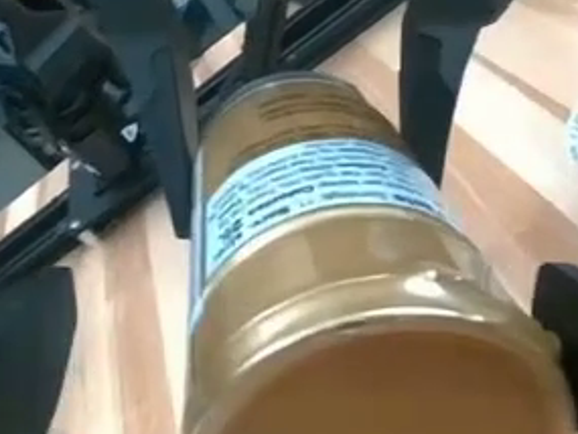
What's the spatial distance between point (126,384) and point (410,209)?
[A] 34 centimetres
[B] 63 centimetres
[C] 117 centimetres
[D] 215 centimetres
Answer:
A
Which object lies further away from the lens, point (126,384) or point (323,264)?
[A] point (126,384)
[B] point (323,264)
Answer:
A
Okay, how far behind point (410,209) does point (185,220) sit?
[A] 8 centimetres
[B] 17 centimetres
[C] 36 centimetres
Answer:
A
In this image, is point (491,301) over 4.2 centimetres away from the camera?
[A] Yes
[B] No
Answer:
A
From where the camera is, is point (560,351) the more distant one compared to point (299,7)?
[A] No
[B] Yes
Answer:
A
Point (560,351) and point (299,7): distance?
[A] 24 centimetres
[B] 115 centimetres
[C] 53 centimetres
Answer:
C
